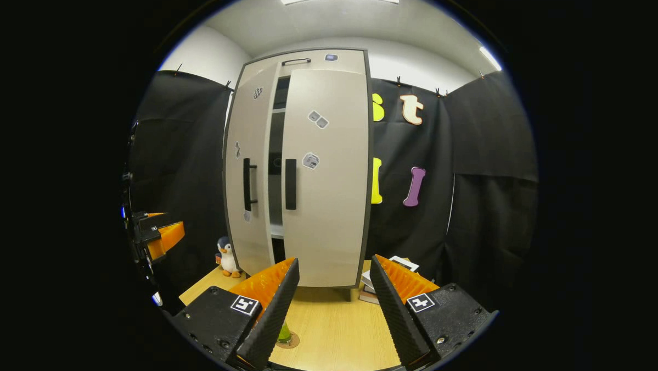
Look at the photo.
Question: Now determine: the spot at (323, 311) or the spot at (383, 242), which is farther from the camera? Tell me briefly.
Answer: Farther: the spot at (383, 242)

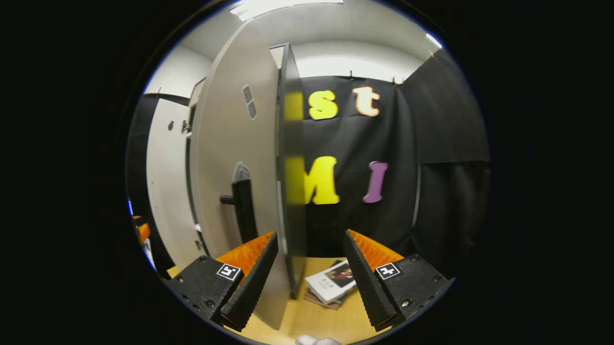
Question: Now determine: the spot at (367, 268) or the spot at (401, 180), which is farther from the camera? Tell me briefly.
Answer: Farther: the spot at (401, 180)

